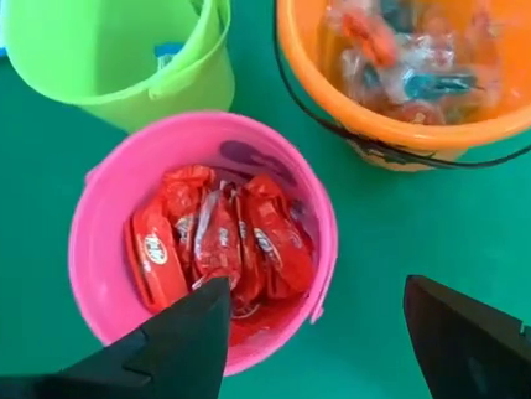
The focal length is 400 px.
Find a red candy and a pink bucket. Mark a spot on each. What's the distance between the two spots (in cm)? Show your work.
Red candy: at (281, 241), depth ~ 25.8 cm
Pink bucket: at (220, 140), depth ~ 25.1 cm
Offset across the image ~ 7.3 cm
Depth offset = 25.8 - 25.1 = 0.7 cm
Straight-line distance = sqrt(offset across the image**2 + depth offset**2) = sqrt(7.3**2 + 0.7**2) = 7.3 cm
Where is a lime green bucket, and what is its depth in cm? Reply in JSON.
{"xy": [83, 42], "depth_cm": 32.7}
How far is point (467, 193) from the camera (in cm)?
31.4
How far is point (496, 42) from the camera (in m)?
0.252
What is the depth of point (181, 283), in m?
0.258
